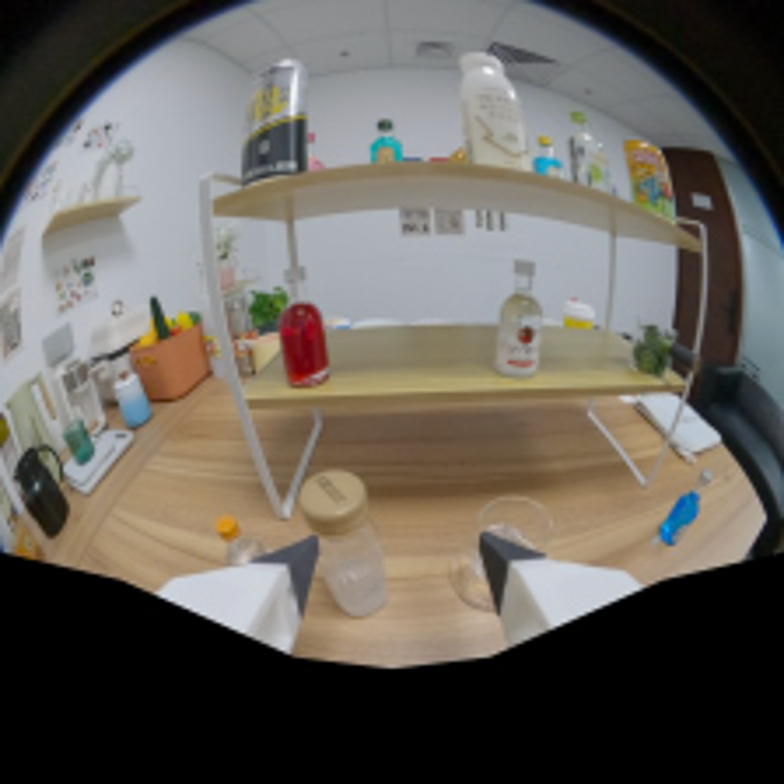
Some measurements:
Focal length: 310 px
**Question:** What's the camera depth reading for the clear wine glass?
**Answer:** Roughly 22.9 cm from the viewpoint.

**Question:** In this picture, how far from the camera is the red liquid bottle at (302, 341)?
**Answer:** Maybe 23.5 cm.

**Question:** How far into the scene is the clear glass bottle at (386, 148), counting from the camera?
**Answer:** Close to 24.4 cm.

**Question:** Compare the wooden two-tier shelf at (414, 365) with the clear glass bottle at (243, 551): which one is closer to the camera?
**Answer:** Pretty sure it's the clear glass bottle.

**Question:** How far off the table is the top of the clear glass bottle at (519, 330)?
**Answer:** Its top is 25.1 cm up.

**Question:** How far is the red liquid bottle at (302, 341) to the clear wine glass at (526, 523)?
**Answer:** Somewhere around 24.2 cm.

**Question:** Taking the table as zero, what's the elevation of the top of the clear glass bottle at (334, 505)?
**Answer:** It reaches 14.9 cm.

